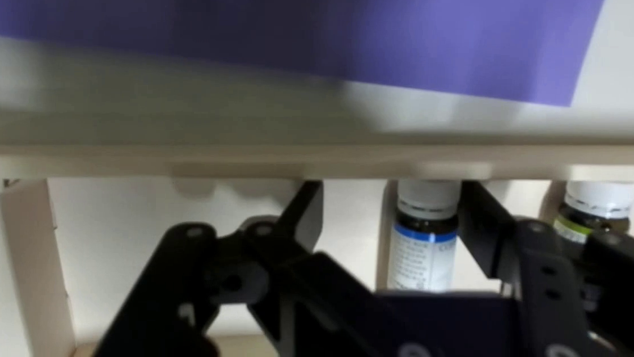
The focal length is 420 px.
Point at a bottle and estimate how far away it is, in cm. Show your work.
Location: (425, 227)
Edges: (390, 232), (455, 237)
Apparent size = sqrt((455 - 390)^2 + (237 - 232)^2) = 65 px
True size ≈ 2.3 cm
Distance from the camera = focal length * true size / apparent size = 420 * 2.3 / 65 = 14.9 cm
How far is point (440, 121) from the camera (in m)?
0.154
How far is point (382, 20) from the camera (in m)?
0.138
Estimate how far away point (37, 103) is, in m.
0.135
